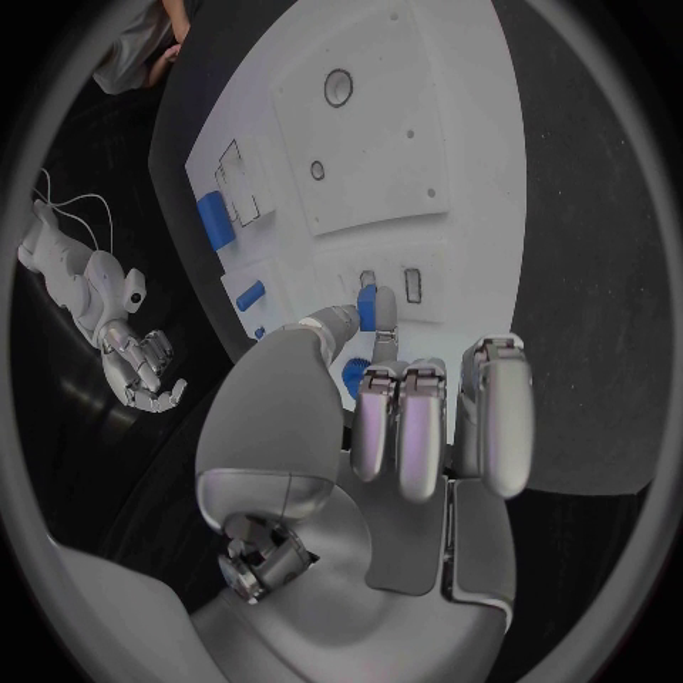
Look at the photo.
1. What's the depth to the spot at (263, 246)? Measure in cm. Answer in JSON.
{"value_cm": 20.9}
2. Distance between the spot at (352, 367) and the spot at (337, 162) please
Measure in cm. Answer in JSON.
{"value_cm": 16.8}
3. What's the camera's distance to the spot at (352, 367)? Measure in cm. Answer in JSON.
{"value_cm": 22.7}
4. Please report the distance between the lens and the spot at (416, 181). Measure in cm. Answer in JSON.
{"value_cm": 9.6}
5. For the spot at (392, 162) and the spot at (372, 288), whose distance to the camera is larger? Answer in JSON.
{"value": "spot at (372, 288)"}
